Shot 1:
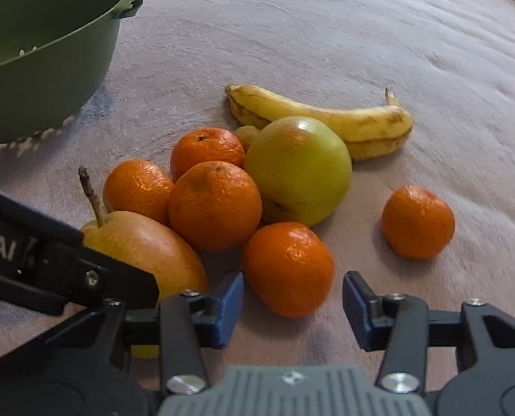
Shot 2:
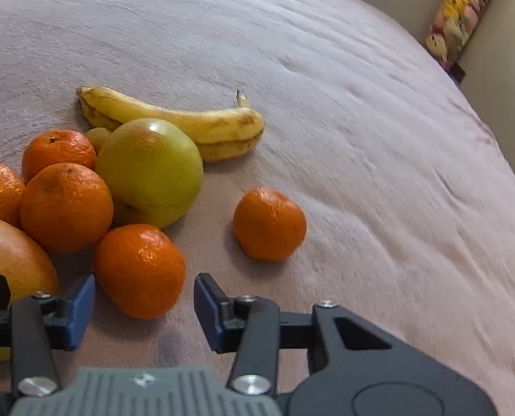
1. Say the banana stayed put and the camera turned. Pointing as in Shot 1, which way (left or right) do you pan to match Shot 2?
Right.
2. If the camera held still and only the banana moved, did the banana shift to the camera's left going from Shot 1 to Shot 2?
Yes.
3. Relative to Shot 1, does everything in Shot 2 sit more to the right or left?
Left.
